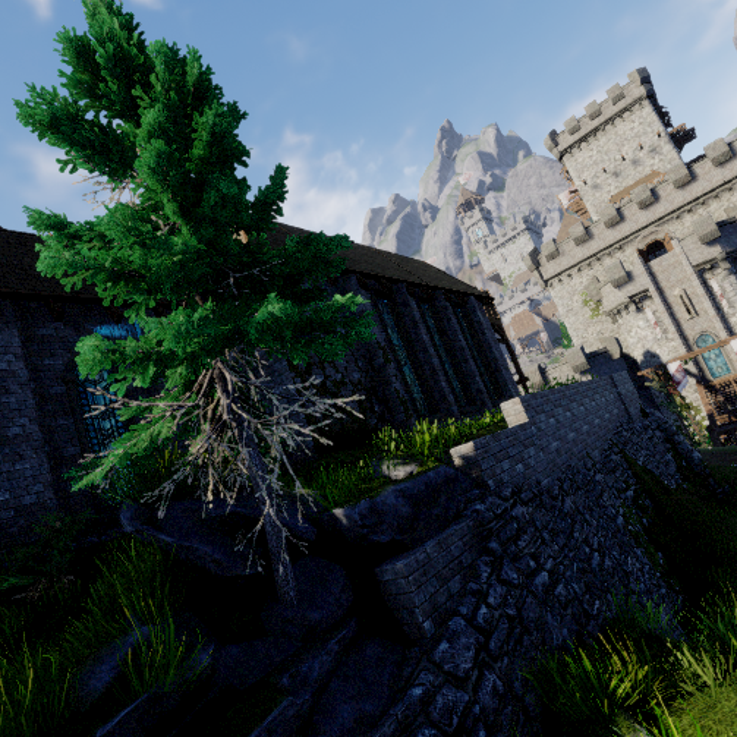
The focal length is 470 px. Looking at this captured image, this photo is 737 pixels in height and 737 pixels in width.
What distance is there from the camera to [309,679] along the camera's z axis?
15.6 feet

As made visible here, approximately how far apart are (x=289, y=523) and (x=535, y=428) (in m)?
6.92

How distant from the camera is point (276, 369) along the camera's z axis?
41.7 feet

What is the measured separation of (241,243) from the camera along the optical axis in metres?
7.64

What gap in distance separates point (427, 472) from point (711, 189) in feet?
155

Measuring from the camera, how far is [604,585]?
9167 millimetres

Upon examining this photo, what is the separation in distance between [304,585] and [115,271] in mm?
4415

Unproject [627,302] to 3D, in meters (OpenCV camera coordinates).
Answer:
(23.15, -5.77, 42.49)

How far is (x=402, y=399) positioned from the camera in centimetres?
1497

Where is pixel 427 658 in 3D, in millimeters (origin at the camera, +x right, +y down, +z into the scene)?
(713, 3526, 5533)

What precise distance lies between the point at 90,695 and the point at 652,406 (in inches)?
1924

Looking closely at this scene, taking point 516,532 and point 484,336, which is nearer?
point 516,532

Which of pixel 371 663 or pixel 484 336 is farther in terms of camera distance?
pixel 484 336

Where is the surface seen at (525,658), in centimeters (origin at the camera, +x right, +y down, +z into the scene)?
(203, 377, 593)

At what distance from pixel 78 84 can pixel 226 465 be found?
5.62 m

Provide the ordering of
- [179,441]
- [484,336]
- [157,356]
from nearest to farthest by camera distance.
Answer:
[157,356]
[179,441]
[484,336]

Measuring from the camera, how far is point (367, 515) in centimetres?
622

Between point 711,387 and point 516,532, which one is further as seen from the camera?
point 711,387

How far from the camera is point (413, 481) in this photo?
7.41m

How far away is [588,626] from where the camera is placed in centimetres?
776

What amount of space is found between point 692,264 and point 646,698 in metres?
43.2

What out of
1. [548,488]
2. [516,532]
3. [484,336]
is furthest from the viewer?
[484,336]

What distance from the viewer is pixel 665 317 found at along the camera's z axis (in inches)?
1600
